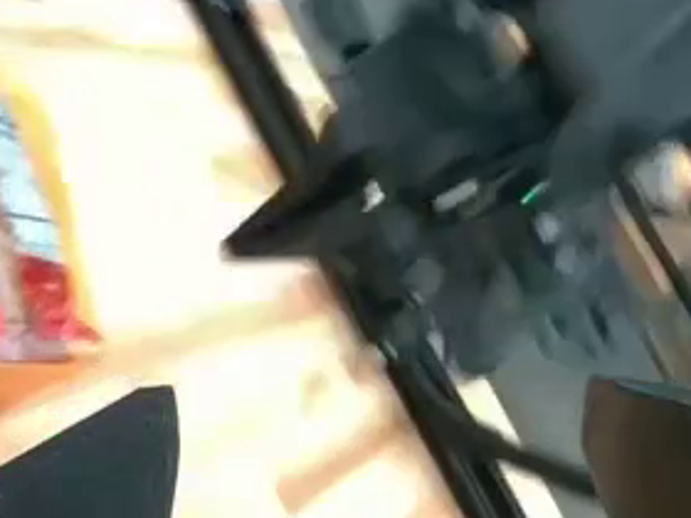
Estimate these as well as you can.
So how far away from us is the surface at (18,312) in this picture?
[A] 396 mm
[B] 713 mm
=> A
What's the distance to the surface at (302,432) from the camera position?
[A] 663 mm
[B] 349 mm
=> A
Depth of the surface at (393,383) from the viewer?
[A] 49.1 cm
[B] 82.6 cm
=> B
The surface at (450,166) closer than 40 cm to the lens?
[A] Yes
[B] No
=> A
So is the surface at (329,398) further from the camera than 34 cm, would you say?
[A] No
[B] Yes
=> B
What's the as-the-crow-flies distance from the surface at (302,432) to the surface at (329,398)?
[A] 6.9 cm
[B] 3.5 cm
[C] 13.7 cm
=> A
